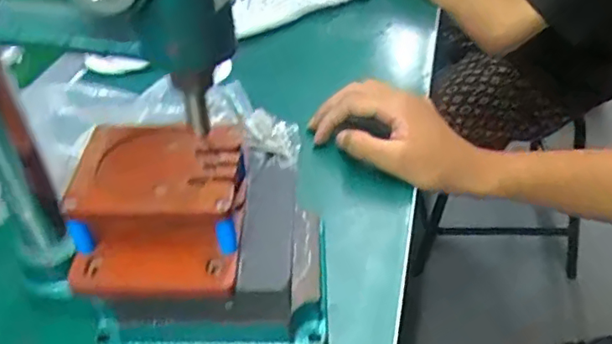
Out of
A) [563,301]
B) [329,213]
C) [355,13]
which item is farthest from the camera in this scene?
[563,301]

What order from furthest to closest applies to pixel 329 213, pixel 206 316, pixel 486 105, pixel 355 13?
pixel 486 105 → pixel 355 13 → pixel 329 213 → pixel 206 316

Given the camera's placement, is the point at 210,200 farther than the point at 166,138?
No

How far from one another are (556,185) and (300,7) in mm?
340

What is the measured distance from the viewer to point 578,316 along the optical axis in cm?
124.1

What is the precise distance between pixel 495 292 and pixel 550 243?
16.9 centimetres

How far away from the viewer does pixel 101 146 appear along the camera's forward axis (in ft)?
1.00

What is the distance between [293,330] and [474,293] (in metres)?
1.02

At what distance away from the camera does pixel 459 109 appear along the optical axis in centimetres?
87.6

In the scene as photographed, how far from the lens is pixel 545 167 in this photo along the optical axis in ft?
1.47

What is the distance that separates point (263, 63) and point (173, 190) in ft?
1.11

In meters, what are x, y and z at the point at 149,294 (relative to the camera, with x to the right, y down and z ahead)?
(-0.084, 0.065, 0.299)

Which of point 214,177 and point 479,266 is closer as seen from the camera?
point 214,177

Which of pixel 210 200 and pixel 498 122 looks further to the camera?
pixel 498 122

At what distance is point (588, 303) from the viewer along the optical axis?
4.067 feet

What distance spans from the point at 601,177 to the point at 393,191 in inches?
6.76

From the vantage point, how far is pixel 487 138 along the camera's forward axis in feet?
2.95

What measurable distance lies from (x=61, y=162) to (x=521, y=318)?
3.588 feet

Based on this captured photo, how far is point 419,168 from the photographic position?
43.1 centimetres

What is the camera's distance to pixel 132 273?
29.7 cm

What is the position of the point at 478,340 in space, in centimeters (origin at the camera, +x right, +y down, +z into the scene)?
(38.4, 37.5, 124.1)

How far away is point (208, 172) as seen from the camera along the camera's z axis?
0.969 feet

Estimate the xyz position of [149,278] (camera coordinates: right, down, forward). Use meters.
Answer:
(-0.084, 0.057, 0.298)
